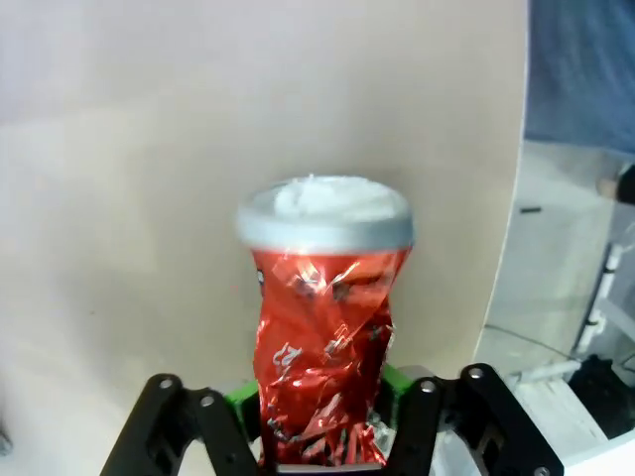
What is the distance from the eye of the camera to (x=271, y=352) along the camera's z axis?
0.100 metres

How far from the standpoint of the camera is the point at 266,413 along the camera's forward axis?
100 millimetres

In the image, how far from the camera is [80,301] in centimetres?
14.4

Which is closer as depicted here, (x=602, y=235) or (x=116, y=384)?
(x=116, y=384)

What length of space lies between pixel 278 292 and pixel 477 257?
8.8 cm

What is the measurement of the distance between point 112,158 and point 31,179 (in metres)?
0.048

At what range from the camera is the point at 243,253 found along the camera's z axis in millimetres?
137

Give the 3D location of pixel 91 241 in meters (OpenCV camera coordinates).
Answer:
(-0.097, -0.002, 0.134)

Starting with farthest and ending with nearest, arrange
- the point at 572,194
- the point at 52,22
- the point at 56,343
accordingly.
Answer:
1. the point at 572,194
2. the point at 56,343
3. the point at 52,22

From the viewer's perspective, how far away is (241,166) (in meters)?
0.126

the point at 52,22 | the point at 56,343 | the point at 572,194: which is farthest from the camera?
the point at 572,194

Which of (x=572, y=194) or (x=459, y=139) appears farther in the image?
(x=572, y=194)

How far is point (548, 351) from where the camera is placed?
1282 millimetres

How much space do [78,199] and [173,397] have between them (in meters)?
0.092

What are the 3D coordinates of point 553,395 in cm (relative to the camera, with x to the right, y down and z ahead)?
(101.2, 64.6, 122.5)

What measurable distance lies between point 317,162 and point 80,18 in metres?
0.116

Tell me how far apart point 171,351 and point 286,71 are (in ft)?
0.424

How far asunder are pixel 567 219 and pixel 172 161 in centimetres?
134.6

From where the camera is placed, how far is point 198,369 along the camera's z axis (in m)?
0.157

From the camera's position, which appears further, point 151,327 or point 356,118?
point 151,327

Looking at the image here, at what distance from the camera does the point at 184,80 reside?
0.114 metres

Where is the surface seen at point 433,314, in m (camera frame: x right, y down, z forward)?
(0.050, 0.030, 0.149)

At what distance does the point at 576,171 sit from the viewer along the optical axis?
1.014 metres
